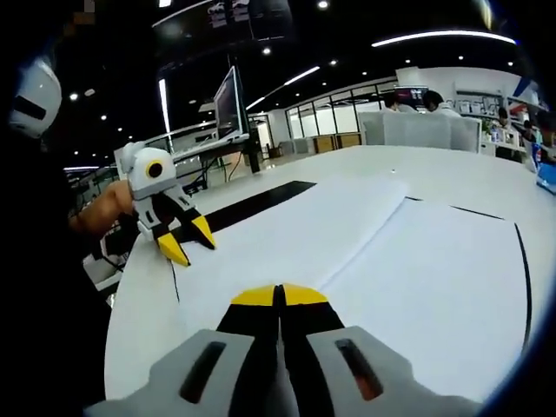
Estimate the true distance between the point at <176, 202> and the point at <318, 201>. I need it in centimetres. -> 22.0
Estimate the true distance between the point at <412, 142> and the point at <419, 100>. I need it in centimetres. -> 204.6
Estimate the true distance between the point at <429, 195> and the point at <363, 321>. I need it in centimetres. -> 25.3
